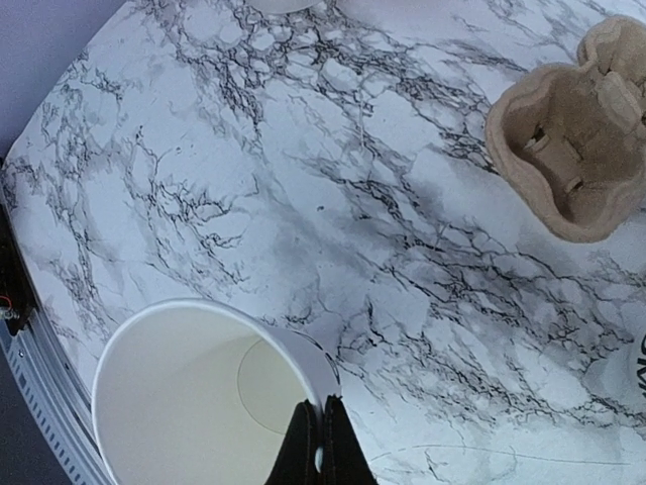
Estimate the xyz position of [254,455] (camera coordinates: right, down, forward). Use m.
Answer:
(-0.028, 0.102, 0.141)

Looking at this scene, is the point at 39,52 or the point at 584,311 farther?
the point at 39,52

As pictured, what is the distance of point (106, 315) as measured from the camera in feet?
0.91

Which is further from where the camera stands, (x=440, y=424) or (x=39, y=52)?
(x=39, y=52)

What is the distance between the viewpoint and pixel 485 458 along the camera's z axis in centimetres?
18.6

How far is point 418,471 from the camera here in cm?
19.5

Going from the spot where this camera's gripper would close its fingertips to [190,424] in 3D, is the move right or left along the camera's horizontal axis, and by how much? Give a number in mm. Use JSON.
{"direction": "left", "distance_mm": 55}

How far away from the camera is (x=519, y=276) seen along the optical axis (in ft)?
0.68

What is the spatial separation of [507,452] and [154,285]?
0.980ft

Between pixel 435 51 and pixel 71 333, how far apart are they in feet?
1.41

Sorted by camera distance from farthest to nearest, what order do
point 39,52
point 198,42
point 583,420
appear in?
point 39,52 > point 198,42 > point 583,420

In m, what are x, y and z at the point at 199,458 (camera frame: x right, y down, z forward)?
(-0.048, 0.092, 0.121)

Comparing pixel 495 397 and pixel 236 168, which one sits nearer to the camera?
pixel 495 397

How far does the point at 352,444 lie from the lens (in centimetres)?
7.0

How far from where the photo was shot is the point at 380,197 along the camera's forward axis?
238 mm

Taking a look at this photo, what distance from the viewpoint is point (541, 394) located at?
0.610ft

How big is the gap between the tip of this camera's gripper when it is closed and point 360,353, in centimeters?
13.3

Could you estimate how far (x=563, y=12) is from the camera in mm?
228

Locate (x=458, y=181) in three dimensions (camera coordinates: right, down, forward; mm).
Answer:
(100, -40, 227)

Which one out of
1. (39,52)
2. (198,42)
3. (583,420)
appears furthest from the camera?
(39,52)

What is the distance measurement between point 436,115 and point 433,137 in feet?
0.06

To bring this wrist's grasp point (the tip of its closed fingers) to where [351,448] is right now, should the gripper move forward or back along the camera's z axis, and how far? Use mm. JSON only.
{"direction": "back", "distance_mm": 25}

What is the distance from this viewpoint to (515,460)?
180mm

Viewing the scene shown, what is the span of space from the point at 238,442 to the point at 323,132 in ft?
0.70

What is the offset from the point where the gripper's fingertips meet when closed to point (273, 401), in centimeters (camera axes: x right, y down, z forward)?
(-2.2, 3.1, 7.1)

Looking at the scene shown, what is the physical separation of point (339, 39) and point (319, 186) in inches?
5.51

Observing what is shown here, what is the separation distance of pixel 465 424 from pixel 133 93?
0.43 metres
